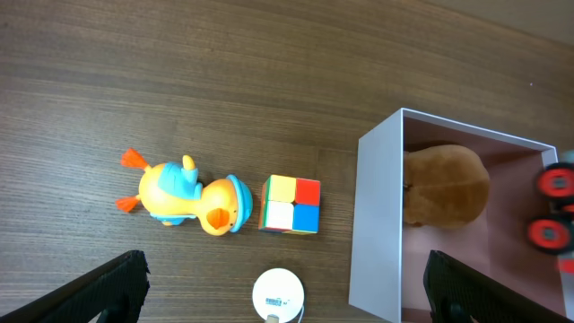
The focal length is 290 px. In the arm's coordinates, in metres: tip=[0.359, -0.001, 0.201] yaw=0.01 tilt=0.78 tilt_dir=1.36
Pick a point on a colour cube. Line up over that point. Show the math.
Colour cube: at (290, 196)
Where the gripper would land: (239, 256)
Gap right in the image ≈ 0.041 m
Gap up in the image ≈ 0.055 m
Image right, in the arm's axes = (cos(yaw), sin(yaw)) = (cos(0.01), sin(0.01)) = (1.000, 0.010)
Image up, in the arm's axes = (-sin(yaw), cos(yaw)) = (-0.010, 1.000)
Move = gap right * image right + gap up * image up = 0.041 * (1.000, 0.010) + 0.055 * (-0.010, 1.000) = (0.040, 0.055) m
Target = tip + move = (0.359, -0.001) + (0.040, 0.055) = (0.399, 0.054) m
Length of the move = sqrt(0.040^2 + 0.055^2) = 0.068 m
Lined up to begin with (within 0.02 m)? 0.068 >= 0.02, so no
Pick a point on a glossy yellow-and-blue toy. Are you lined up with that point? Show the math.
Glossy yellow-and-blue toy: at (176, 198)
Where the gripper would land: (239, 256)
Gap right in the image ≈ -0.061 m
Gap up in the image ≈ 0.048 m
Image right, in the arm's axes = (cos(yaw), sin(yaw)) = (cos(0.01), sin(0.01)) = (1.000, 0.010)
Image up, in the arm's axes = (-sin(yaw), cos(yaw)) = (-0.010, 1.000)
Move = gap right * image right + gap up * image up = -0.061 * (1.000, 0.010) + 0.048 * (-0.010, 1.000) = (-0.061, 0.047) m
Target = tip + move = (0.359, -0.001) + (-0.061, 0.047) = (0.298, 0.046) m
Length of the move = sqrt((-0.061)^2 + 0.047^2) = 0.077 m
Lined up (within 0.02 m)? 0.077 >= 0.02, so no
